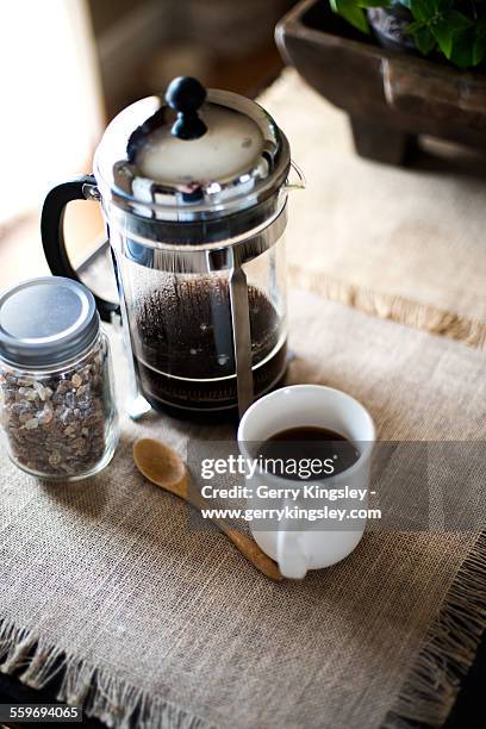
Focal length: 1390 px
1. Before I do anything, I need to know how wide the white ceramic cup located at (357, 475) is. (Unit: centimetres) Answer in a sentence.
Width-wise, the white ceramic cup located at (357, 475) comes in at 7.0 cm.
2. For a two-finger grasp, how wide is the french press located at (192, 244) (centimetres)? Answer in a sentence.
The real width of the french press located at (192, 244) is roughly 13.7 cm.
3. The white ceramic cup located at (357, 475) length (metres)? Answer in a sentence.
Judging from the image, the white ceramic cup located at (357, 475) is about 0.108 m long.
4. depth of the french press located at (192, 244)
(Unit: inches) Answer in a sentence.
The camera sees the french press located at (192, 244) at a depth of 31.0 in.
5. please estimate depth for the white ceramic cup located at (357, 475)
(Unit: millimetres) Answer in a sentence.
The depth of the white ceramic cup located at (357, 475) is 768 mm.
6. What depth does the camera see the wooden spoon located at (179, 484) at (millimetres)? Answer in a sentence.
Seen from the camera, the wooden spoon located at (179, 484) lies at a depth of 870 mm.
